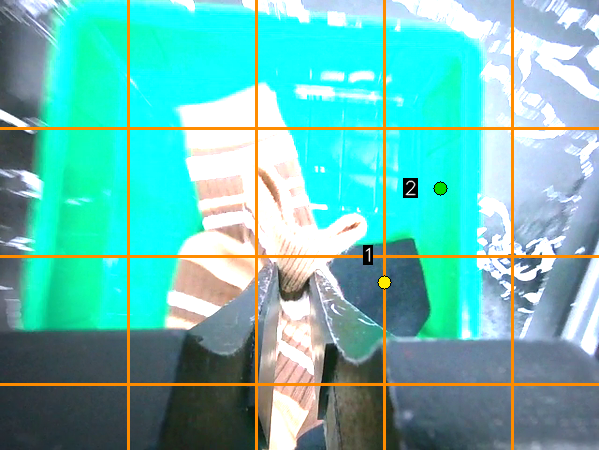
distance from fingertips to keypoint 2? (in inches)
Approx. 5.3 inches
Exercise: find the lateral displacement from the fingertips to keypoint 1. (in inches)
2.3 inches right
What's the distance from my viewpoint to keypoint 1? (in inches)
Approx. 9.8 inches
